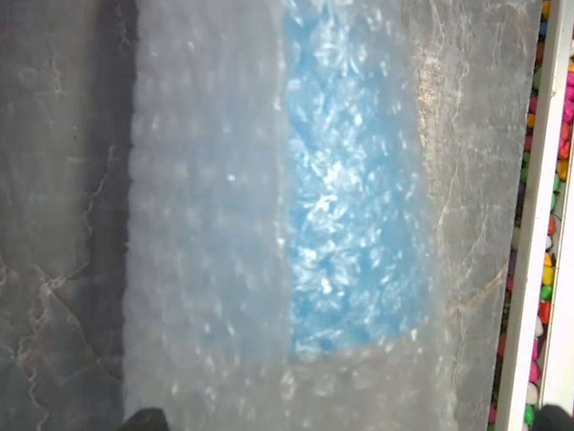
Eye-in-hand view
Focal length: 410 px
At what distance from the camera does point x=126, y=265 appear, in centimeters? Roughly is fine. 18 cm.
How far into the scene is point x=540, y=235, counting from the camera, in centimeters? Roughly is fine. 20 cm.
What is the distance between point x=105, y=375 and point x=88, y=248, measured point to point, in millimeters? 49 mm.
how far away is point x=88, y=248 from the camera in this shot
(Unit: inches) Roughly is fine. 7 in.
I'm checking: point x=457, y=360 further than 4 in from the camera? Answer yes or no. Yes.
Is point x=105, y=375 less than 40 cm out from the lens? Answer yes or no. Yes.
